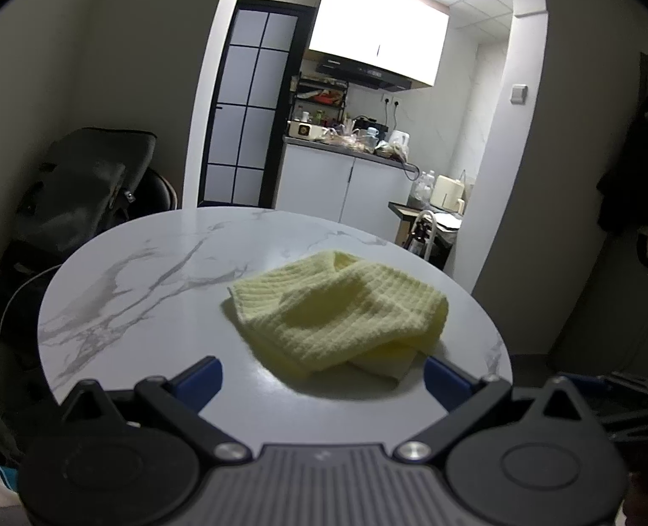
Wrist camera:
Input: How far away does the pale yellow waffle-weave towel seen at (338, 312) sit from the point where this was shot?
Output: 262 mm
Input: Straight-line distance, the spot at (73, 148) to the spot at (96, 206)?
Output: 222 mm
Input: Straight-line distance, the spot at (196, 108) to the spot at (551, 184)?
Output: 1379 mm
Input: How far does the dark bag lie from the point of view of this shot?
Output: 585 mm
Input: What depth would a depth sensor at the camera report for the round white marble table seen at (135, 291)?
Output: 276 mm
